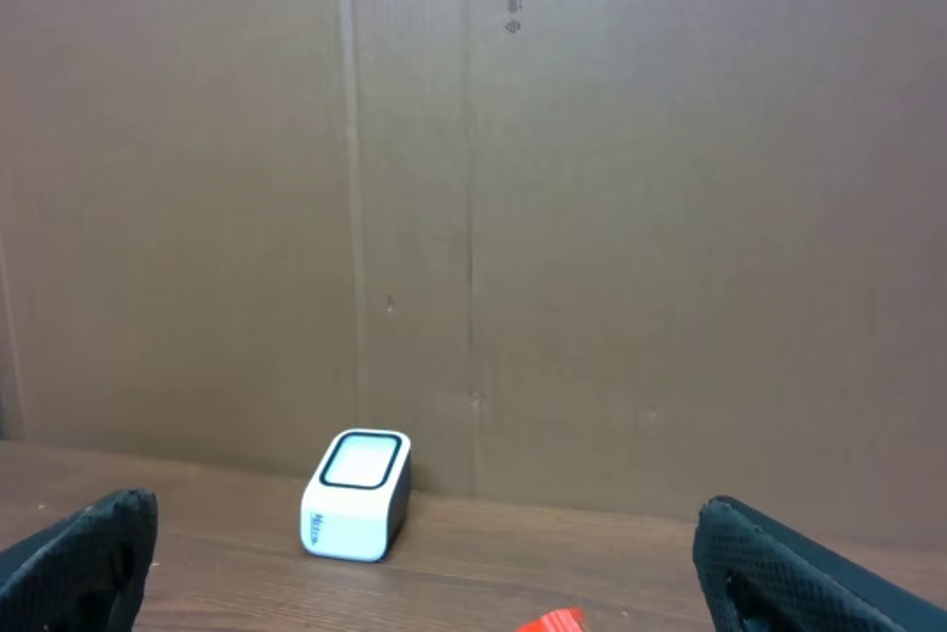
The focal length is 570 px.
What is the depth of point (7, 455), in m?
0.846
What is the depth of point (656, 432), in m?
0.604
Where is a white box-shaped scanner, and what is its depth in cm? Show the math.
Location: (355, 497)
Edges: (347, 559), (365, 429)
Span in the image = √((365 − 347)² + (559 − 429)²) = 131 px
Real span ≈ 13.7 cm
Distance = focal length × real span / span in the image = 570 × 13.7 / 131 = 59.6 cm
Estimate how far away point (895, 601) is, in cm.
6.0
